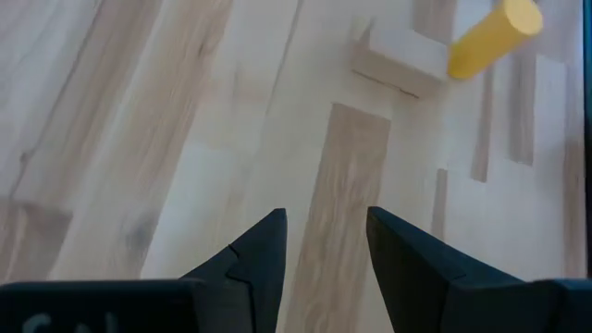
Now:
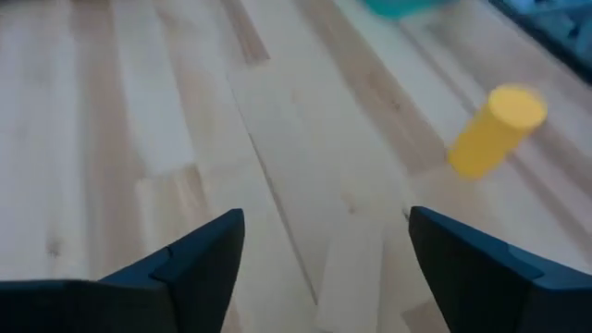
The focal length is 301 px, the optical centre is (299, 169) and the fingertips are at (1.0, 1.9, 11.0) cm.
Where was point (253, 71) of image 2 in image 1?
out of view
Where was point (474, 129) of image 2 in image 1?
[483, 30]
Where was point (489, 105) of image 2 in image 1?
[504, 6]
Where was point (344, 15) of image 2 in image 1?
out of view
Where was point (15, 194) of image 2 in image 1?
out of view
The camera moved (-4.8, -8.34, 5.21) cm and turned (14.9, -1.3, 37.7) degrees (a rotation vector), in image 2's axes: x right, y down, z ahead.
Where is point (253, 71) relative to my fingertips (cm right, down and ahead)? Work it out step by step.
Same point in image 1: out of view, so can't triangulate
Depth by eye ≈ 26.9 cm
Right of the camera = (x - centre x) · depth / focal length = (253 - 299) · 26.9 / 301 = -4.1 cm
Down from the camera = (y - centre y) · depth / focal length = (71 - 169) · 26.9 / 301 = -8.8 cm
From the fingertips = (right, down, depth) - fingertips = (-4.1, -8.8, 26.9) - (1.0, 1.9, 11.0) = (-5.1, -10.7, 15.9) cm
Is that point where the fingertips would close? no
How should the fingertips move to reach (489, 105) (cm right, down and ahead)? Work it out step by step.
Same point in image 1: (504, 6)
Lens distortion: small
Corrected for the turn = (504, 6) rotated by (-14.9, 1.3, -37.7) degrees = (382, 13)
Disparity in x = 382 - 489 = -107 px
Pixels from centre = 382 - 299 = 83 px
Depth = (focal length · move right - pixels from centre · move ahead) / disparity = (301 · (-4.8) - 83 · 5.21) / (-107) = (-1444.8 - 432.43) / (-107) = -1877.23 / (-107) = 17.5 cm
Right of the camera ≈ 11.2 cm
Down from the camera ≈ -3.7 cm
From the fingertips = (right, down, depth) - fingertips = (11.2, -3.7, 17.5) - (1.0, 1.9, 11.0) = (10.2, -5.6, 6.5) cm
Is that point where the fingertips would close? no
